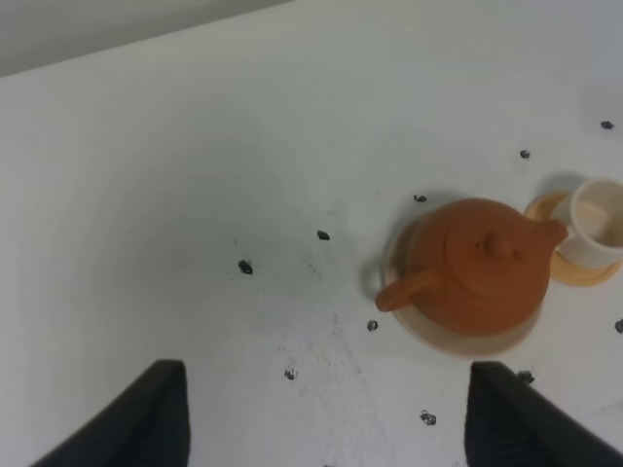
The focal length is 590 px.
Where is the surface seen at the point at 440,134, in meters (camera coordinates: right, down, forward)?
(0.095, -0.079, 0.458)

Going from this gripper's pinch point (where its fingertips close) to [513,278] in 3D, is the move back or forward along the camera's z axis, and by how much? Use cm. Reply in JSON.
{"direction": "forward", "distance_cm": 22.3}

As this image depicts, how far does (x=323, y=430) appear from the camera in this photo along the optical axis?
0.37m

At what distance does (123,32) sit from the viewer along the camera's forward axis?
19.90 inches

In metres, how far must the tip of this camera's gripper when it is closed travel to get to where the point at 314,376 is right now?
0.27

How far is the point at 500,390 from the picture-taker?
104 mm

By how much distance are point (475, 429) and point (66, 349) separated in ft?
1.06

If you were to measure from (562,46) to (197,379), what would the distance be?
39.6 centimetres

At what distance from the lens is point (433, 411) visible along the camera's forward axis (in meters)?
0.38

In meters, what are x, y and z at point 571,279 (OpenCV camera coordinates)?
(0.179, 0.030, 0.419)

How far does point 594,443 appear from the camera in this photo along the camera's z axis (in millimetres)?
88

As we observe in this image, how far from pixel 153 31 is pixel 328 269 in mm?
271

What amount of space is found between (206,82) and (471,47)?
0.22m

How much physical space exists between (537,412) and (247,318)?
310 millimetres

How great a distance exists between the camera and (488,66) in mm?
485

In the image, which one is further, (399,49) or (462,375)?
(399,49)

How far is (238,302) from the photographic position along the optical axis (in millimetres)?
398

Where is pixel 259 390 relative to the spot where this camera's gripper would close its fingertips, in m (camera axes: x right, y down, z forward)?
(-0.040, 0.068, 0.255)

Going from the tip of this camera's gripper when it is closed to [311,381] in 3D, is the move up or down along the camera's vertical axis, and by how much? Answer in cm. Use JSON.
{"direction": "down", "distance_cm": 6.4}

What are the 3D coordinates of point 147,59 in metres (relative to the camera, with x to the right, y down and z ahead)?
(-0.131, -0.137, 0.459)

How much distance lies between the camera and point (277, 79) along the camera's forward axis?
463mm

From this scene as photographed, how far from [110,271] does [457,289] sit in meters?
0.23

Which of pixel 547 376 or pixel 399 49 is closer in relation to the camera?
pixel 547 376

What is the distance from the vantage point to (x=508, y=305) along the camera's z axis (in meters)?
0.35
